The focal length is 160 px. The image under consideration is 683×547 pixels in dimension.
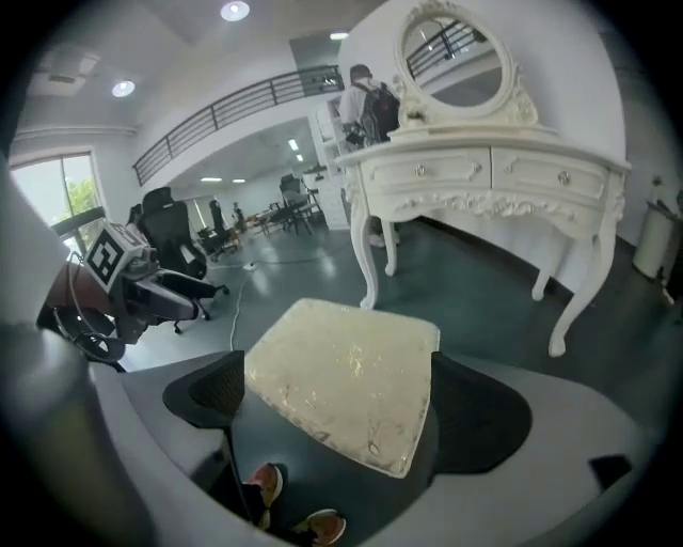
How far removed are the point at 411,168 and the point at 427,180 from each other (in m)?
0.060

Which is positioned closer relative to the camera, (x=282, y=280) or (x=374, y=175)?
(x=374, y=175)

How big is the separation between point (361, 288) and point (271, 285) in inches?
39.95

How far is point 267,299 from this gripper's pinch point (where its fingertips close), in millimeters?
1563

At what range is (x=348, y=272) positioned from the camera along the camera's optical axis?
147.4 centimetres

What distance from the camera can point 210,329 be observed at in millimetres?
1271

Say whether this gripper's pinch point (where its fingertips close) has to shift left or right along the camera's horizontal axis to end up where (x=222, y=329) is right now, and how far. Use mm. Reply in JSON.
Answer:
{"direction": "left", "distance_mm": 1087}

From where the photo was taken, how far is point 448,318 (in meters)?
0.817

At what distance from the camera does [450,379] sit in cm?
5.1

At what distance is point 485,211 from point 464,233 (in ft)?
4.236

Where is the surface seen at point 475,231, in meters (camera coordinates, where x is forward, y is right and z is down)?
(1.142, 1.171, -0.349)

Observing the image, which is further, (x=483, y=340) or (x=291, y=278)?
(x=291, y=278)

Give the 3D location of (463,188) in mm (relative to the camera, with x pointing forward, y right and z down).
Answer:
(369, 355, -240)

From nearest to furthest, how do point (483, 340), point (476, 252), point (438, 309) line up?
point (483, 340) → point (438, 309) → point (476, 252)

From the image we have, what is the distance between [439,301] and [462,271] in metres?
0.386

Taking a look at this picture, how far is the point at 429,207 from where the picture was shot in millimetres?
452

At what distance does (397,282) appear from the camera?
1.203 m

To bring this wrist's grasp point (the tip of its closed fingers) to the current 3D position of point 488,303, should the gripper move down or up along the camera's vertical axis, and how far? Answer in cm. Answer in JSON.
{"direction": "down", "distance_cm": 14.9}

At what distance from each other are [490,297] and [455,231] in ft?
3.081

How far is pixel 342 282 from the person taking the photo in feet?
4.532

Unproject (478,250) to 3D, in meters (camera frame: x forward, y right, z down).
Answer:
(1.202, 1.258, -0.191)

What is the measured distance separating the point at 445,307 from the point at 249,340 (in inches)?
55.22

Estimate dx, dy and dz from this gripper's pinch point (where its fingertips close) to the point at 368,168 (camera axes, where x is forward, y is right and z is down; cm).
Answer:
(38.3, 10.2, -40.4)

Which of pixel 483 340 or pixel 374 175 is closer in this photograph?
pixel 374 175

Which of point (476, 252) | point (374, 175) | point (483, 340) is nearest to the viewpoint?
point (374, 175)

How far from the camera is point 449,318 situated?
2.672 feet

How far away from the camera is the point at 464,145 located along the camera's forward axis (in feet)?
0.995
